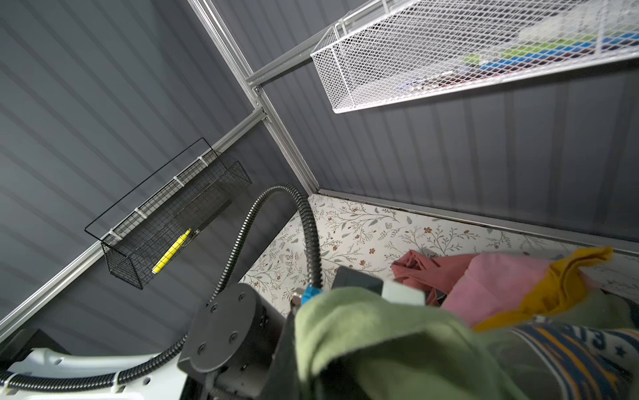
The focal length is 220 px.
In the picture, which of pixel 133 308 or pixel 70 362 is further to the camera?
pixel 133 308

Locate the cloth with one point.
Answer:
[380,339]

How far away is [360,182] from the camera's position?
0.758m

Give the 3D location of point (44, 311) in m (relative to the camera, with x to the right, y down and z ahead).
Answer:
(-0.620, 0.256, 0.523)

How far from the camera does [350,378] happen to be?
6.1 centimetres

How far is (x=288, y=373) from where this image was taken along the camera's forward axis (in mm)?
62

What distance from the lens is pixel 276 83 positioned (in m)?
0.692

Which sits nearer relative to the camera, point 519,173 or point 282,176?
point 519,173

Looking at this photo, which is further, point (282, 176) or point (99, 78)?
point (282, 176)

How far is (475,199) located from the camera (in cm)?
51.4

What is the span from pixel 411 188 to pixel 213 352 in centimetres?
60.3

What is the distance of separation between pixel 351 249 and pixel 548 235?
1.318ft

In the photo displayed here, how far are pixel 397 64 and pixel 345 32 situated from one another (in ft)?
0.377

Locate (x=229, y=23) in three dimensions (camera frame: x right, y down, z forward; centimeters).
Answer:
(-23.3, -46.5, 64.9)

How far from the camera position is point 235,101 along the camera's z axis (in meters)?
0.744

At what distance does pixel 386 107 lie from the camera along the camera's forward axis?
49.9 cm

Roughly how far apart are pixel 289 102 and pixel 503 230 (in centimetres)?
63.2

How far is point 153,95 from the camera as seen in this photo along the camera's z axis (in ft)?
1.990
